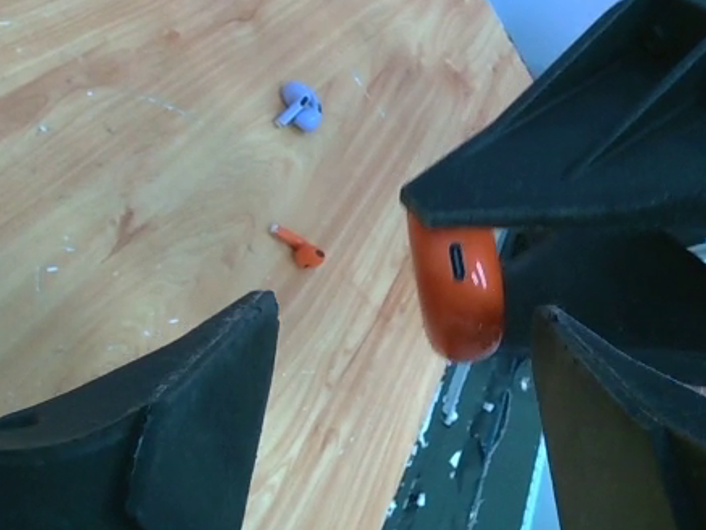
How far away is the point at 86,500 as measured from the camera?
2.64 inches

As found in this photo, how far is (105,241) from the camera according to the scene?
271mm

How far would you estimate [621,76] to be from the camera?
143 mm

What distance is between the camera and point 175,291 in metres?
0.289

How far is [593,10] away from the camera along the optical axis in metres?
0.694

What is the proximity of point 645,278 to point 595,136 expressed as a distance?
0.201ft

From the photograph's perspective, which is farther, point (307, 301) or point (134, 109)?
point (307, 301)

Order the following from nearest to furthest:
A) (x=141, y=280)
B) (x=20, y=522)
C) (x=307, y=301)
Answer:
(x=20, y=522), (x=141, y=280), (x=307, y=301)

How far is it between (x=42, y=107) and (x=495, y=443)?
0.341m

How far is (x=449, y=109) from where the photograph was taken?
522 mm

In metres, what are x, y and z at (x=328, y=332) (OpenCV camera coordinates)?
(-0.013, 0.037, 0.353)

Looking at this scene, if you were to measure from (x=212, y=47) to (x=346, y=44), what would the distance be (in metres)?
0.123

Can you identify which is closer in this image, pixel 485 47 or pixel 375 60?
pixel 375 60

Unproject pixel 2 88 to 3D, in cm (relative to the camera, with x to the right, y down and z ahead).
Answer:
(-13.8, -7.0, 25.5)

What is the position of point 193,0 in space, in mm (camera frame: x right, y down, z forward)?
(-87, -143, 341)

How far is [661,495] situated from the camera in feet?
0.228

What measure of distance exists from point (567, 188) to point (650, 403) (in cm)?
5.8

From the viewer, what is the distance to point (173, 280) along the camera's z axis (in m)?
0.290

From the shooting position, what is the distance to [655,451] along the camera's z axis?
7.2cm

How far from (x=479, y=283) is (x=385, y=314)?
0.829 ft

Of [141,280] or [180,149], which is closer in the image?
[141,280]

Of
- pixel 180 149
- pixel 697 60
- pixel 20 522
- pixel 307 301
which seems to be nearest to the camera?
pixel 20 522

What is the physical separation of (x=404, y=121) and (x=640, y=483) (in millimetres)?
412
